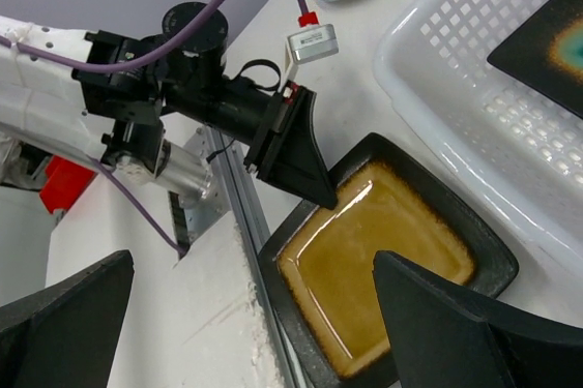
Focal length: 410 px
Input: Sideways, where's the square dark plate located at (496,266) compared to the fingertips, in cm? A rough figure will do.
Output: Best guess: 17 centimeters right.
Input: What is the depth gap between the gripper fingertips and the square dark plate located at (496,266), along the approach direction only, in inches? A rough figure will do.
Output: 3 inches.
